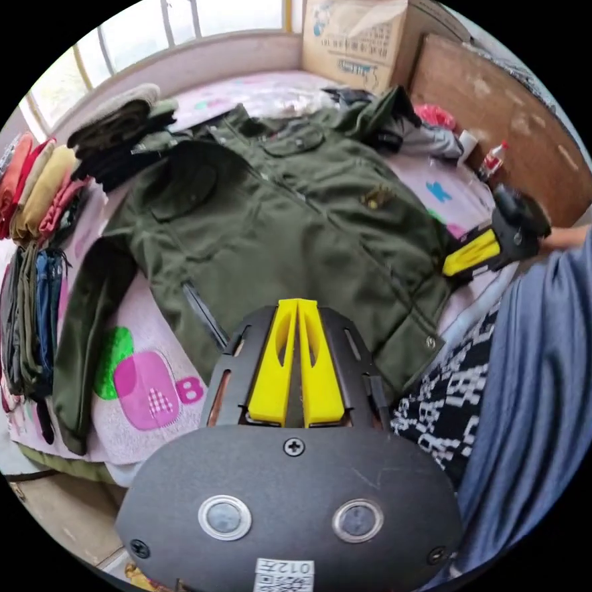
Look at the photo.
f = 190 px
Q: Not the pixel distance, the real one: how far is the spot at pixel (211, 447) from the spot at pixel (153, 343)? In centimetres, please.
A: 34.4cm.
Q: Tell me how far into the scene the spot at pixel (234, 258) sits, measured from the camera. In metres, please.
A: 0.323m.
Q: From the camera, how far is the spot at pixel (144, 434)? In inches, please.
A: 8.7in.
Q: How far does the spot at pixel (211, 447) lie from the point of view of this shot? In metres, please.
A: 0.042m.
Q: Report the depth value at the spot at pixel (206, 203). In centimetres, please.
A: 36.3cm.
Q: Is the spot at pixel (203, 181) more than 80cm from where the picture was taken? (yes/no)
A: No.
